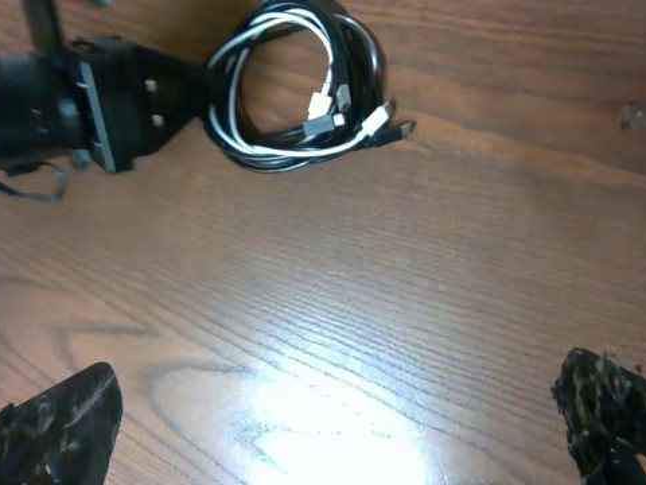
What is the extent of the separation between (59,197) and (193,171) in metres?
0.14

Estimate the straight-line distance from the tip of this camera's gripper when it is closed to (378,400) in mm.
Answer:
206

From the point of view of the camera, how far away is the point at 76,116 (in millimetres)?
239

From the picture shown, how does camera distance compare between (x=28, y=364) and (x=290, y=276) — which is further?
(x=28, y=364)

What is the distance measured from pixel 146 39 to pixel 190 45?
4.4 centimetres

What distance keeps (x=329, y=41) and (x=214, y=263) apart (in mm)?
176

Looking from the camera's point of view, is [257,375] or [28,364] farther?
[28,364]

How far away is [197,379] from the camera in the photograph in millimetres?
331

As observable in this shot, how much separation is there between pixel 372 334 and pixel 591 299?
0.13m

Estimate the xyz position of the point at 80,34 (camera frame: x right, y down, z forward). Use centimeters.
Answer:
(-21.0, -18.0, 37.6)

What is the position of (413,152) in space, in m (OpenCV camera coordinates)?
(0.059, -0.058, 0.281)

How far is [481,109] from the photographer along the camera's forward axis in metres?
0.27

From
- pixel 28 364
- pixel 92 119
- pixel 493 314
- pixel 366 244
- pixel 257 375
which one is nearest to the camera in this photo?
pixel 92 119

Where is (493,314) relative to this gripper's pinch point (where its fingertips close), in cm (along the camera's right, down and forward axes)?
(10.3, 0.9, 16.9)

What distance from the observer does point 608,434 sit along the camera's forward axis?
0.262 ft

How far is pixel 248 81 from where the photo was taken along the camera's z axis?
0.32 m

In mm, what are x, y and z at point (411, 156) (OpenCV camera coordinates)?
(57, -55, 282)

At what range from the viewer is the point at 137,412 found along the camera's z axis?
34.9 centimetres

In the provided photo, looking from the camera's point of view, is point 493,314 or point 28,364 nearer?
point 493,314

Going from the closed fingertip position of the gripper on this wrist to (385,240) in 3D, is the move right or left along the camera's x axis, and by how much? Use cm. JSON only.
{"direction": "right", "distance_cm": 4.0}

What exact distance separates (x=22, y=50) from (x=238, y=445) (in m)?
0.40

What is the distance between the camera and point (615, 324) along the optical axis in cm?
24.2

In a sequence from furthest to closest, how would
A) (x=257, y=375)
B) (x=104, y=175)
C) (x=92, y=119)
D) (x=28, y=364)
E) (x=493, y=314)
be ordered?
1. (x=28, y=364)
2. (x=104, y=175)
3. (x=257, y=375)
4. (x=493, y=314)
5. (x=92, y=119)

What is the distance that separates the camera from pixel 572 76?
0.25m

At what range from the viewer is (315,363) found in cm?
30.0

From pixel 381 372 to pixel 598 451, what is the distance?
0.21m

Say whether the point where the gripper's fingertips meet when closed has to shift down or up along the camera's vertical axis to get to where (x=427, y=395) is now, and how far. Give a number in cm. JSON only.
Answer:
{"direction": "down", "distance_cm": 6.2}
